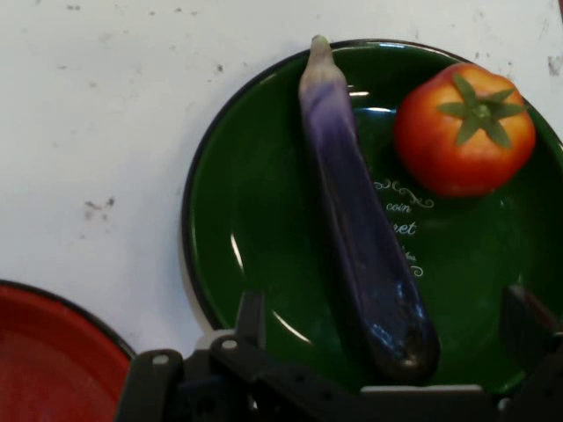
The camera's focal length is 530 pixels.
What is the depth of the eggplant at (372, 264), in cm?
30.0
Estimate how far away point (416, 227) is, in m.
0.323
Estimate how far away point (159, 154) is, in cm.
33.8
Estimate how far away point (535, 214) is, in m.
0.320
